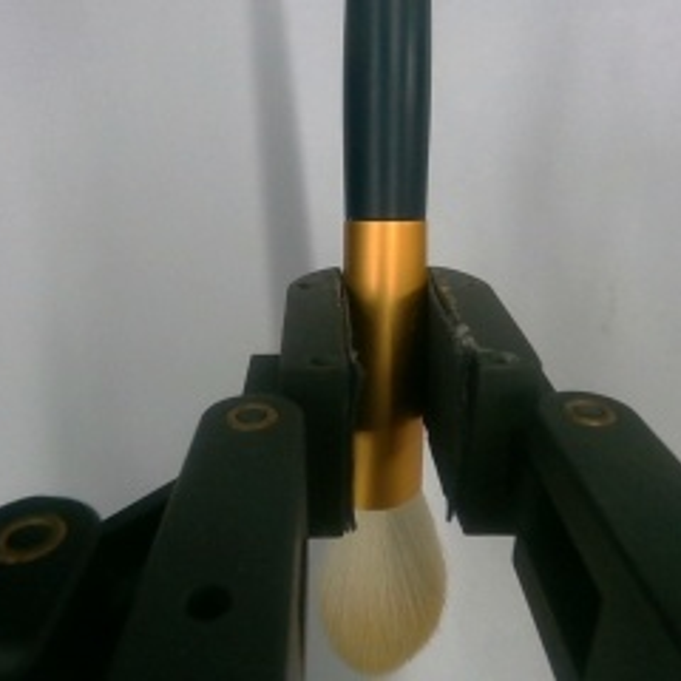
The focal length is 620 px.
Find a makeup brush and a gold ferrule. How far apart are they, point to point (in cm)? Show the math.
Makeup brush: pixel (384, 568), depth ~ 9.6 cm
Gold ferrule: pixel (384, 242), depth ~ 8.5 cm
Offset in the image plane ~ 4.9 cm
Depth offset = 9.6 - 8.5 = 1.1 cm
Straight-line distance = sqrt(offset in the image plane**2 + depth offset**2) = sqrt(4.9**2 + 1.1**2) = 5.0 cm
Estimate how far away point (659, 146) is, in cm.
17.2
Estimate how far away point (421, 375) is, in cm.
9.4
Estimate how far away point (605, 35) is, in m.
0.177
